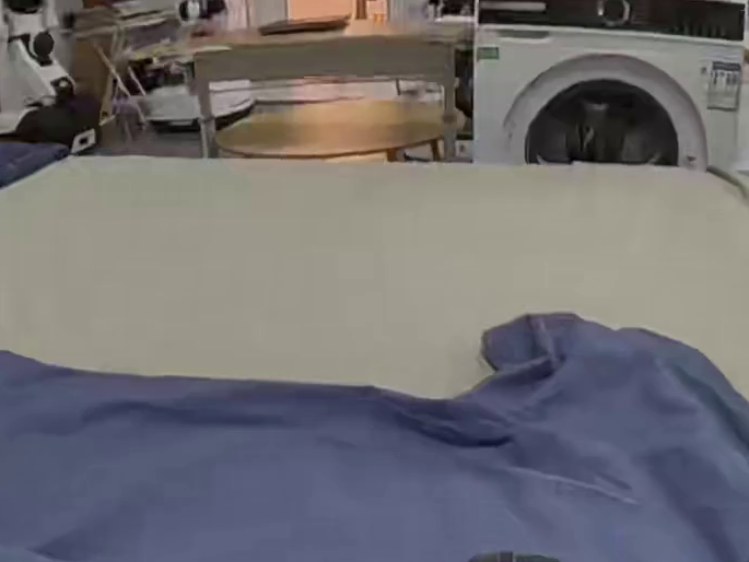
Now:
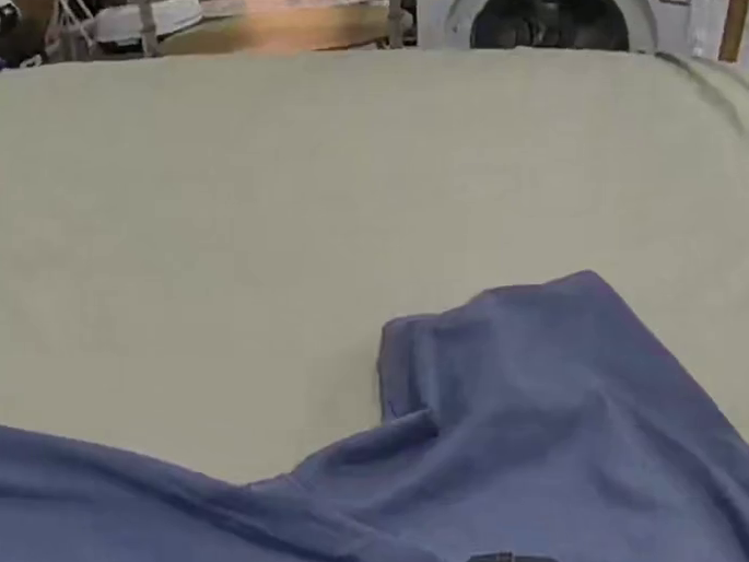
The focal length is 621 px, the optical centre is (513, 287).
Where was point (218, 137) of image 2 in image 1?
[297, 255]
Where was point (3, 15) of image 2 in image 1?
[60, 88]
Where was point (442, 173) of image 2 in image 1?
[519, 306]
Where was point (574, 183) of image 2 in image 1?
[644, 317]
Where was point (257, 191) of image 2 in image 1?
[344, 320]
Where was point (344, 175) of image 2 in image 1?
[427, 306]
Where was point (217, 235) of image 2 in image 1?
[309, 366]
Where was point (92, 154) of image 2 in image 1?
[172, 264]
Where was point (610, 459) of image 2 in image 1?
out of view
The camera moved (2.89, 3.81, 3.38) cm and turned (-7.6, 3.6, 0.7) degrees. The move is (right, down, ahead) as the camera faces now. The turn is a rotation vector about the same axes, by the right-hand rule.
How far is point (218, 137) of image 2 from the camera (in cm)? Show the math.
Match in image 1: (297, 255)
Lens distortion: too large to triangulate
Depth: about 55.8 cm
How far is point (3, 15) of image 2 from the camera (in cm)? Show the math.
Match in image 1: (60, 88)
Lens distortion: too large to triangulate
Depth: about 255.6 cm
